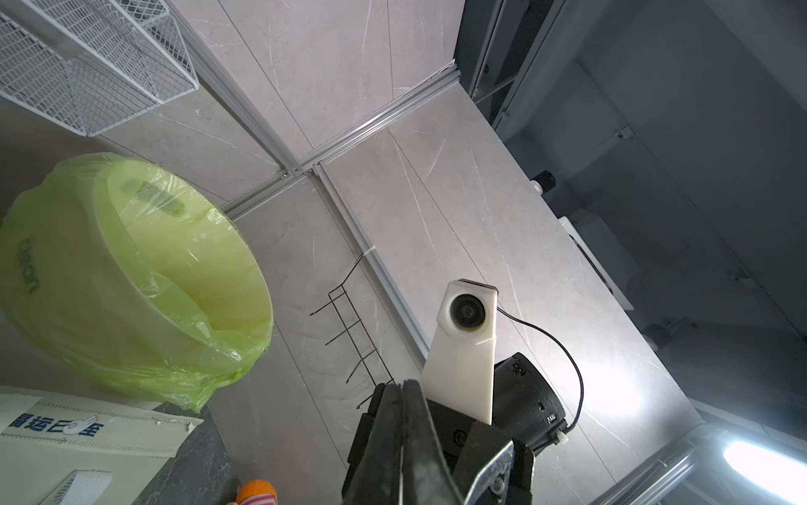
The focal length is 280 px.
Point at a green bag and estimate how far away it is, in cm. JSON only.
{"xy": [133, 285], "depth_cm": 24.0}
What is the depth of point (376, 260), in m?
0.716
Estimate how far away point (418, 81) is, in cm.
78.6
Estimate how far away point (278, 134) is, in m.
0.636
